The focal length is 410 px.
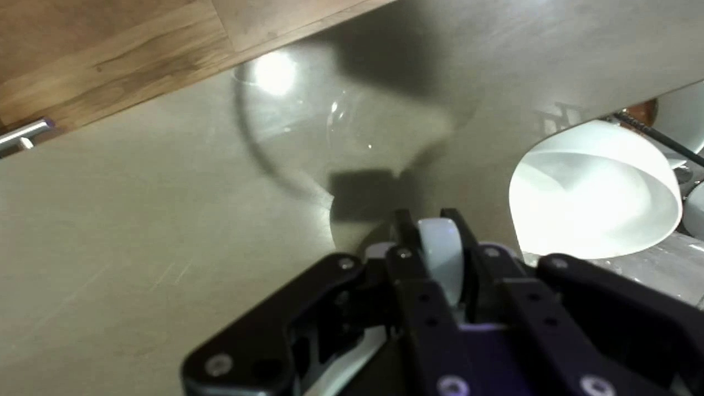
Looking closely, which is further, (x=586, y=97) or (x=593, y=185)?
(x=593, y=185)

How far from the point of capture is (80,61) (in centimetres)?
105.3

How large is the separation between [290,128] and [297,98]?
16 millimetres

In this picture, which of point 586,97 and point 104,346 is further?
point 104,346

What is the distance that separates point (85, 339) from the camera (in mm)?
256

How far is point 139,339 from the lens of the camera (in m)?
0.257

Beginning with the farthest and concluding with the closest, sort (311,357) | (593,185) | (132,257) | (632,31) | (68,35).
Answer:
(68,35) > (593,185) > (132,257) > (632,31) > (311,357)

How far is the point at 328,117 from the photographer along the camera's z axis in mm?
216

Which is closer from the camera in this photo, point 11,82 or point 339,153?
point 339,153

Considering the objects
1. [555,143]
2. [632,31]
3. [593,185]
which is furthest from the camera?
[593,185]

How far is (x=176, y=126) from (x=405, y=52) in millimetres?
125

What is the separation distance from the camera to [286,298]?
106 millimetres

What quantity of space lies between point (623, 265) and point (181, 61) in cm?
106.3

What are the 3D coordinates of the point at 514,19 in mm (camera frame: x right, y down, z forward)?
(82, -89, 203)

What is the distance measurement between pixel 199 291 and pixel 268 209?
69 mm

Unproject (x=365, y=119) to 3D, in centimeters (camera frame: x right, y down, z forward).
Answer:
(0.7, -4.2, 21.7)

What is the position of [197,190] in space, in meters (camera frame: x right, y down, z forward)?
(-0.086, -0.004, 0.227)

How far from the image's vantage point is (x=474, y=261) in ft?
0.416

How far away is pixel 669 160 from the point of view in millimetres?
354

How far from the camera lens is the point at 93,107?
1.090 meters

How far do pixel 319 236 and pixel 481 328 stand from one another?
15.1 cm

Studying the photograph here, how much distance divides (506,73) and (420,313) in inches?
6.48

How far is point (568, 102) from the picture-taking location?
0.710 feet
